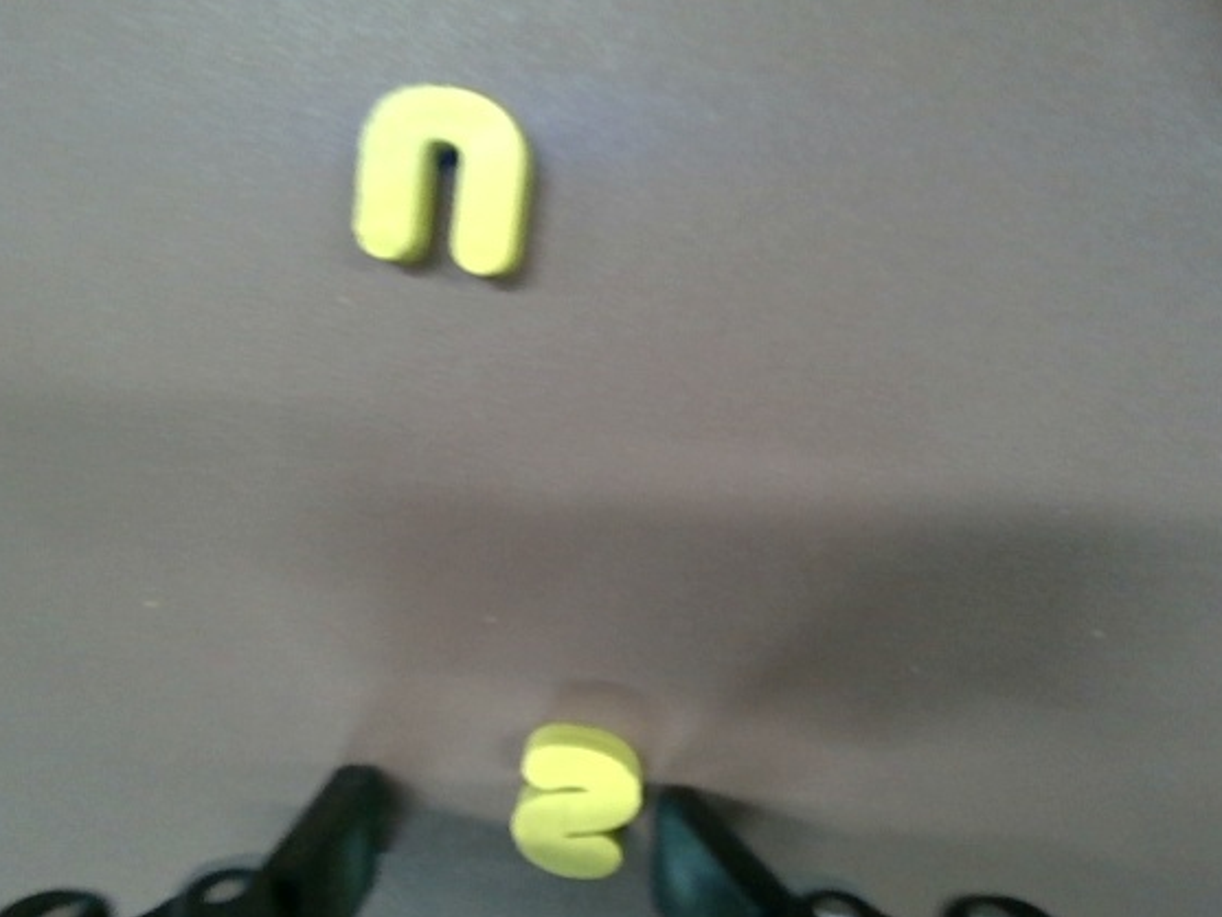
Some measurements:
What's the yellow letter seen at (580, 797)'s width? Just about 1.9 centimeters.
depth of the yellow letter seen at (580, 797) I'd say 13.8 centimeters.
